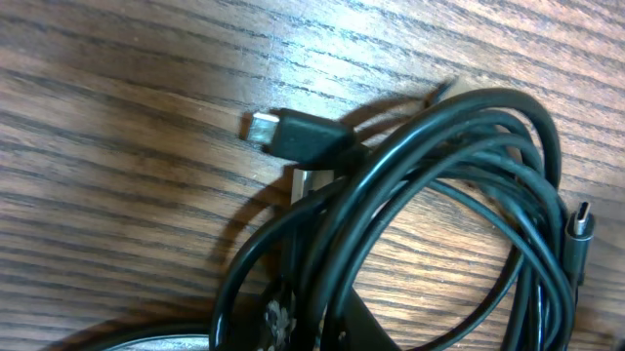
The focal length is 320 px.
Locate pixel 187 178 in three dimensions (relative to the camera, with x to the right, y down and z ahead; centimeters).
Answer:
(-3.3, 0.1, 8.2)

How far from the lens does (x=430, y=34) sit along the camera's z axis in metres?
0.09

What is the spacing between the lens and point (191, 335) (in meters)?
0.09

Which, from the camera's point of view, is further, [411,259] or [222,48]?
[411,259]

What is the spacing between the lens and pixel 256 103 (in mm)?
83

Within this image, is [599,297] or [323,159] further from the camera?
[599,297]

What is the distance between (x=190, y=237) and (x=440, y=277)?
8.7cm

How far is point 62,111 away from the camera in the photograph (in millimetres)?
71

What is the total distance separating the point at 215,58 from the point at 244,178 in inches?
1.23

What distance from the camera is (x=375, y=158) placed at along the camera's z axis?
0.250ft

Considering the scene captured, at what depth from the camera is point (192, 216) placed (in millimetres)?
85

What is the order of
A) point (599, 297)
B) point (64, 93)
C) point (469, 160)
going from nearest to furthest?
point (64, 93) → point (469, 160) → point (599, 297)

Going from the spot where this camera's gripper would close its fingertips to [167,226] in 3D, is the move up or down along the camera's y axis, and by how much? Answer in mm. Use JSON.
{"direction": "up", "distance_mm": 20}

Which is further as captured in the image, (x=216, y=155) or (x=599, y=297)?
(x=599, y=297)

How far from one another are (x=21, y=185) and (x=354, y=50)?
0.288ft

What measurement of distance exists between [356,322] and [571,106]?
0.374ft

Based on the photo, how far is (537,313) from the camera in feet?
0.41

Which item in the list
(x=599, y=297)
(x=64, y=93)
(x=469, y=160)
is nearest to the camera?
(x=64, y=93)

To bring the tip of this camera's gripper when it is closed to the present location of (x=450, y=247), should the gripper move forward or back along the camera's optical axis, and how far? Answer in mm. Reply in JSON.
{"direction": "forward", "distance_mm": 18}

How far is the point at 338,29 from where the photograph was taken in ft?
0.28

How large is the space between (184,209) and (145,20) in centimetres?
4.6

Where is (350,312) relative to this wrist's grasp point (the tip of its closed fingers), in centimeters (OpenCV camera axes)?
(0.9, -0.3, -2.4)

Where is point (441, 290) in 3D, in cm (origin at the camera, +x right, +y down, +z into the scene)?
(4.7, 4.2, 11.6)

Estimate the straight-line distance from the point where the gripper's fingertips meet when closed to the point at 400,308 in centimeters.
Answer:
3.9

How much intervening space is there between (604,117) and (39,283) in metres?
0.19

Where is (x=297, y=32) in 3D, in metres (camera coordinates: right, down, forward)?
(-0.004, -0.037, 0.082)

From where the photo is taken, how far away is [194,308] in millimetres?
90
